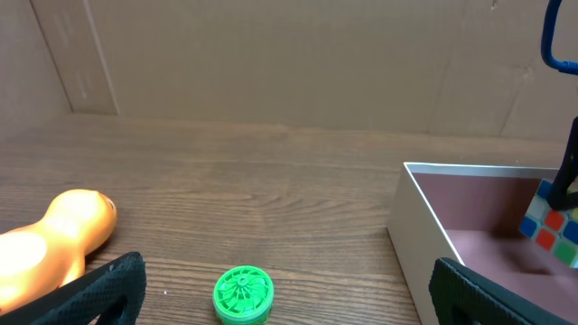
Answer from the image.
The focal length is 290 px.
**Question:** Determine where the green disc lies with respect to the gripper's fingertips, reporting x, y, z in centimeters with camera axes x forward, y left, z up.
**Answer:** 14.7, 3.8, -7.4

